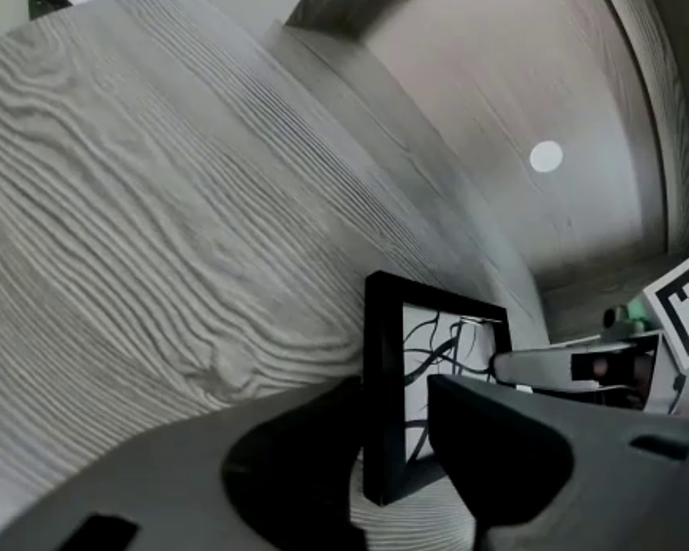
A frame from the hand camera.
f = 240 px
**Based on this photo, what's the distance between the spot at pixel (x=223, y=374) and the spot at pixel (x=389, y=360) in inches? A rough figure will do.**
3 inches

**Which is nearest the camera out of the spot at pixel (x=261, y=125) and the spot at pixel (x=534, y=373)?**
The spot at pixel (x=261, y=125)

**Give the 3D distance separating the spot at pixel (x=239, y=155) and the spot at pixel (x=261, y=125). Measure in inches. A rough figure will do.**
1 inch

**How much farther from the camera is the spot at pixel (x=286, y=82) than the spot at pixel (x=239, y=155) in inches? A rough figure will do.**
1 inch

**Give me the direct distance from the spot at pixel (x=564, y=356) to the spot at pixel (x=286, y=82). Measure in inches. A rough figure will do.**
10 inches

